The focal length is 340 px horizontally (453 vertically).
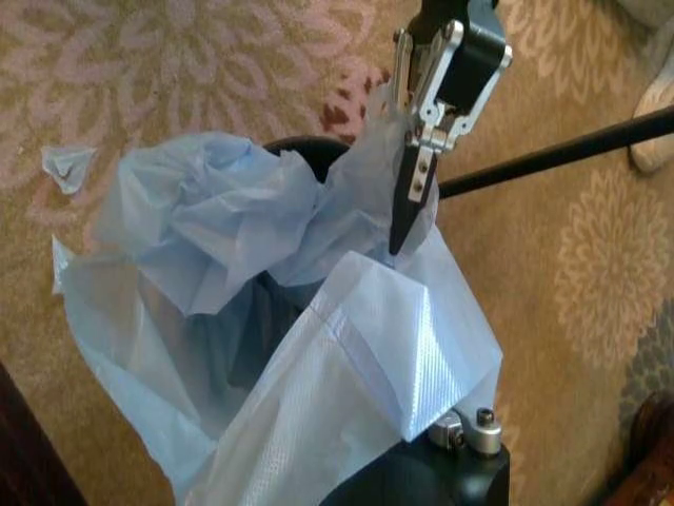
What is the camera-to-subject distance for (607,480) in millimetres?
790

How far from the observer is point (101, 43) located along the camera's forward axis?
439mm

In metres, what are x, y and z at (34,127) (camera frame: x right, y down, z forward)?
(-0.389, -0.128, 0.430)

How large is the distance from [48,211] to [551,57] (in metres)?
0.83

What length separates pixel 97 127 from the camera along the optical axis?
17.64 inches

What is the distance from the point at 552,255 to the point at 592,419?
30.9 centimetres

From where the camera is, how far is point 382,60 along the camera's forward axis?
21.45 inches

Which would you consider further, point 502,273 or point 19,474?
point 502,273

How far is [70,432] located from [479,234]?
2.286ft

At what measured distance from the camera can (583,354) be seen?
0.74m

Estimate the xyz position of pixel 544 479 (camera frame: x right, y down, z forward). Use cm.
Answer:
(43.9, 35.1, 73.3)

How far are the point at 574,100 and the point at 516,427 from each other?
49.9 centimetres

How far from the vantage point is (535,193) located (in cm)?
65.7

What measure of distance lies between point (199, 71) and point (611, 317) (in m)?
0.89

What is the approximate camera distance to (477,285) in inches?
25.69

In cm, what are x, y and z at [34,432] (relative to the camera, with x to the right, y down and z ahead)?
(-40.5, 16.9, 44.9)

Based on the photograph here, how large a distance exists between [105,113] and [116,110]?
0.01m

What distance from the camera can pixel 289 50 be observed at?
1.651 feet

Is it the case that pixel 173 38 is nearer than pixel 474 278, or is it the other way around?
pixel 173 38

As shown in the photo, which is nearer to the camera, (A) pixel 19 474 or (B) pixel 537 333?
(A) pixel 19 474

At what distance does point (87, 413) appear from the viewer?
0.48m
